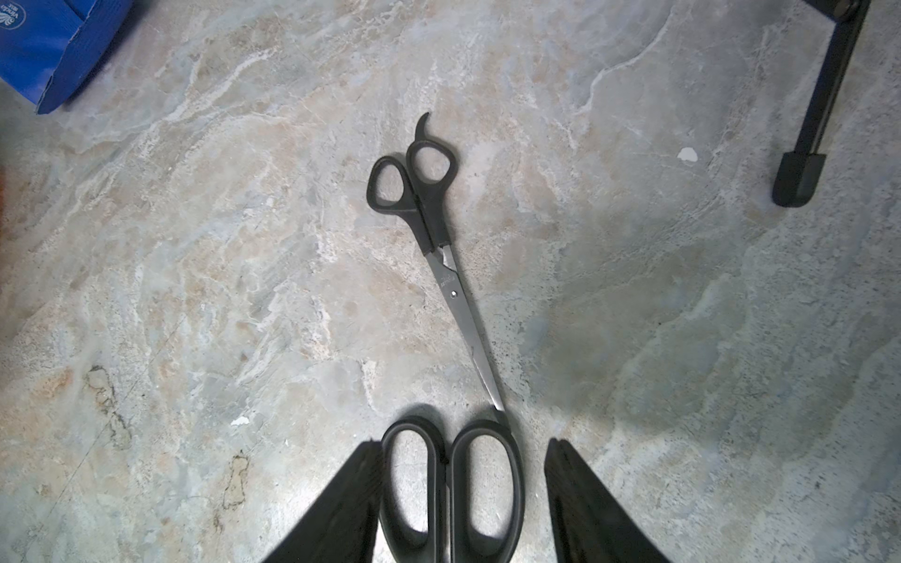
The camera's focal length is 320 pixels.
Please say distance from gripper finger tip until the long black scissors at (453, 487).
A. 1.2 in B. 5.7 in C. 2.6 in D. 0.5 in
C. 2.6 in

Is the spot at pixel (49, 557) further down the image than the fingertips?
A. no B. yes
B. yes

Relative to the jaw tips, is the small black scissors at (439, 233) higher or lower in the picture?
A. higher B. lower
A. higher

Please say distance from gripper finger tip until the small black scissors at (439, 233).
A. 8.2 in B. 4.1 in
B. 4.1 in

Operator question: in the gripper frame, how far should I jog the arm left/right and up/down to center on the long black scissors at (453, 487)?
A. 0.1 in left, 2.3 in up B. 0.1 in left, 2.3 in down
B. 0.1 in left, 2.3 in down

